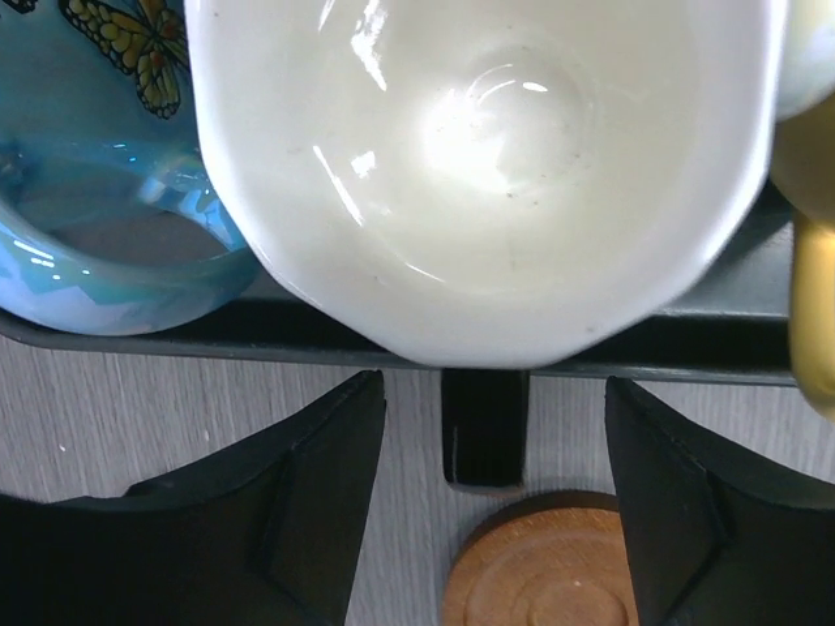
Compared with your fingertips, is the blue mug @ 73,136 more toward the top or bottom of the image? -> The blue mug @ 73,136 is nearer the top of the image than the fingertips.
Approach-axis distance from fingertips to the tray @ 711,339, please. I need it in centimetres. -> Approximately 3.3 cm.
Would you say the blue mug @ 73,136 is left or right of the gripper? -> Left.
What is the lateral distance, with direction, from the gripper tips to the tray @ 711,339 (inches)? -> It comes to 2.9 in right.
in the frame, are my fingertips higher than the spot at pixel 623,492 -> Yes.
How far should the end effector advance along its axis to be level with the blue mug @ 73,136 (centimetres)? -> 2.7 cm in the pointing direction.
